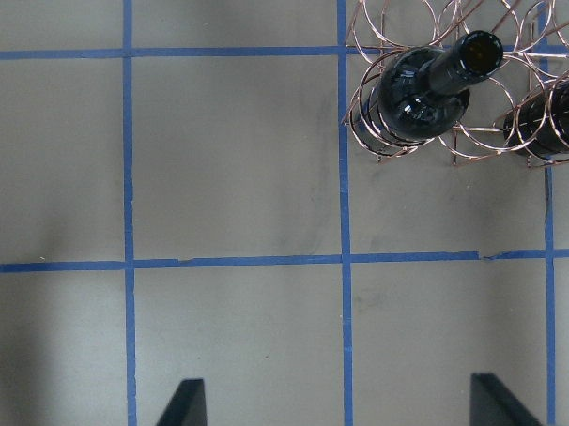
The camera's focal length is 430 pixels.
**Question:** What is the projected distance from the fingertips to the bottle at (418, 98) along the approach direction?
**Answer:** 169 millimeters.

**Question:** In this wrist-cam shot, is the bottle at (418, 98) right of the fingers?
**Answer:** Yes.

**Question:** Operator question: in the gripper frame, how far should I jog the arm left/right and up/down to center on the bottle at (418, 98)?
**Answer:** 72 millimeters to the right, 136 millimeters up.

